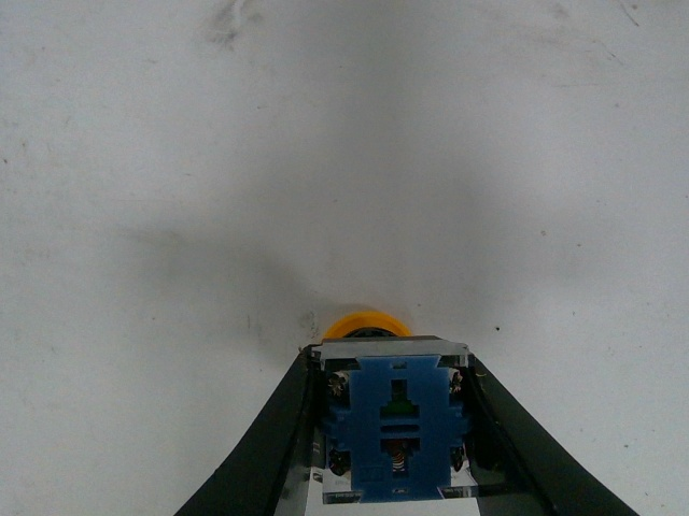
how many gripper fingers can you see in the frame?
There are two gripper fingers in view.
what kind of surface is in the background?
A plain, scuffed white-grey surface
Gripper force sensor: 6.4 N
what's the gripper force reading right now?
6.4 N
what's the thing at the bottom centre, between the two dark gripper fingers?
It's a blue plastic part with a clear housing and screw terminals, like an electrical contact block.
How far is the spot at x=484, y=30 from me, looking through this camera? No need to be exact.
Roughly 172 millimeters.
